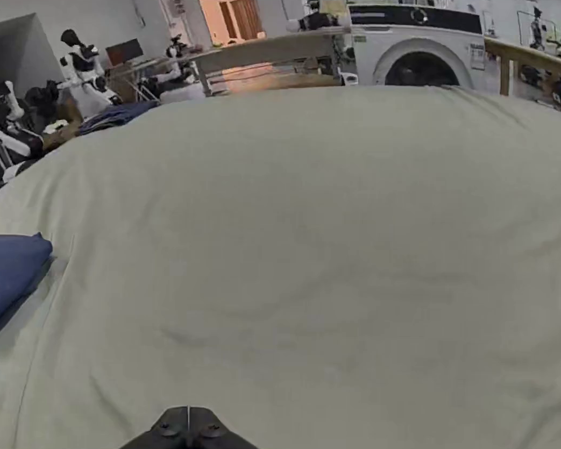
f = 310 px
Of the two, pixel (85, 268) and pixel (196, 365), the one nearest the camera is pixel (196, 365).
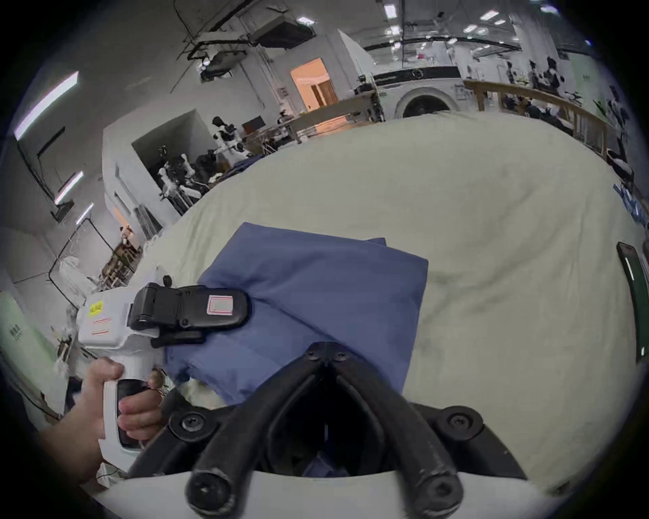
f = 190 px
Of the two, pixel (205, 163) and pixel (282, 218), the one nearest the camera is pixel (282, 218).
